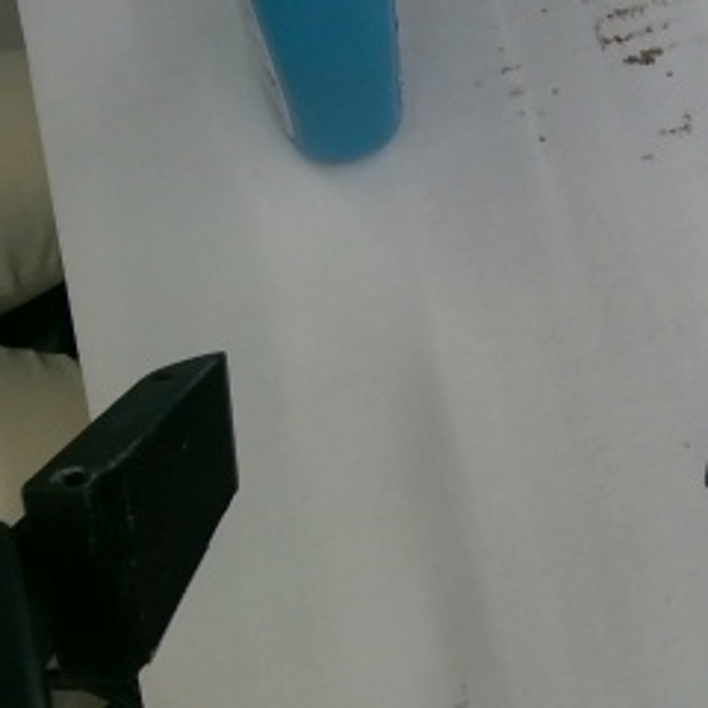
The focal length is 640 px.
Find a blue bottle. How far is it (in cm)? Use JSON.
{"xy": [325, 39], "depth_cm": 17.8}
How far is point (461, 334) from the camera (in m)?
0.23
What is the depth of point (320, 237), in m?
0.24
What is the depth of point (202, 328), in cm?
23.1
